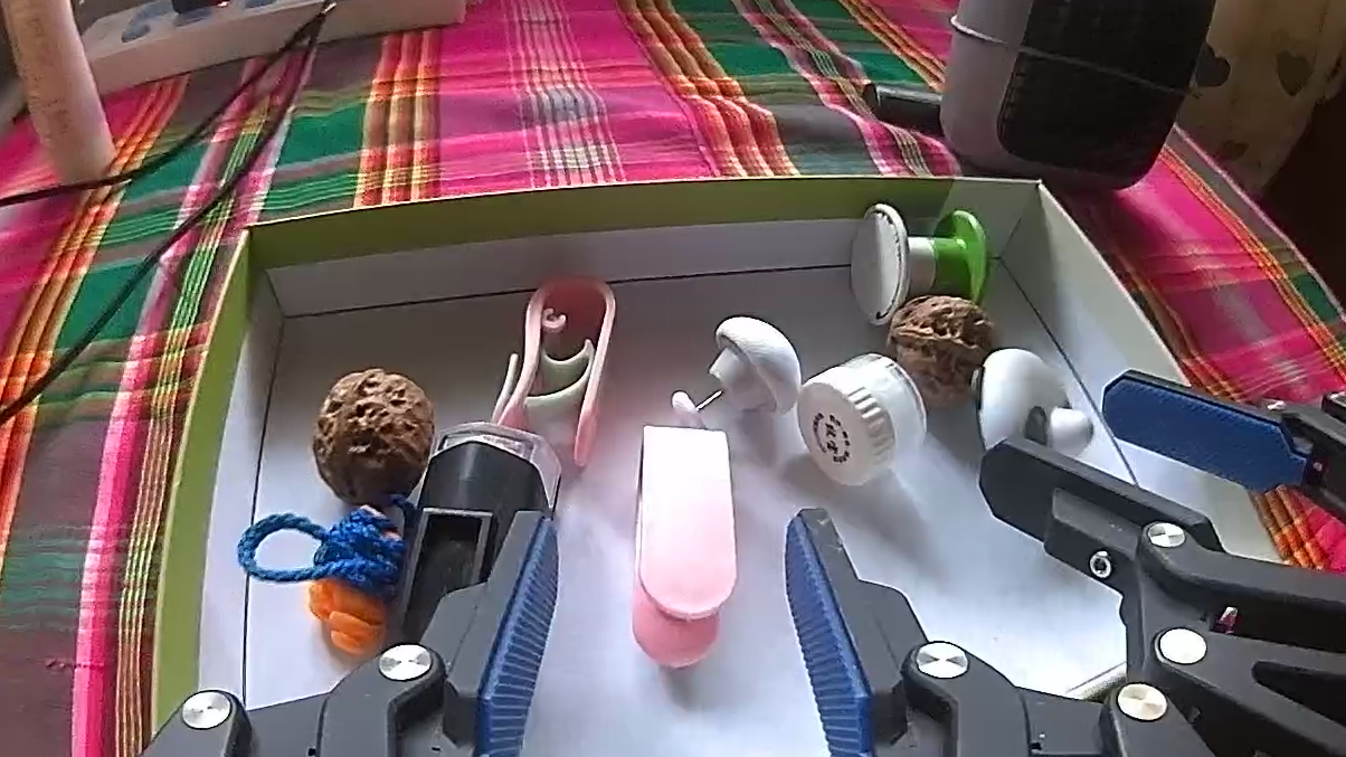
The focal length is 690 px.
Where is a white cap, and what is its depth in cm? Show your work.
Location: (863, 417)
Edge pixels: (836, 366), (889, 472)
Size in the image = √((889 - 836)² + (472 - 366)²) = 119 px
True size ≈ 2.6 cm
Distance from the camera = focal length × true size / size in the image = 690 × 2.6 / 119 = 15.1 cm
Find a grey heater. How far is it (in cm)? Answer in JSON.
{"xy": [1079, 37], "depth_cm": 20.6}
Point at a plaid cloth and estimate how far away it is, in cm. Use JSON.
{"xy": [559, 87], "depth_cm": 27.2}
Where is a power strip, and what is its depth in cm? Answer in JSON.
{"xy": [280, 3], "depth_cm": 27.8}
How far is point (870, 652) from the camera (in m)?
0.08
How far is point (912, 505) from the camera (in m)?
0.16
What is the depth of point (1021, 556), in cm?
15.2
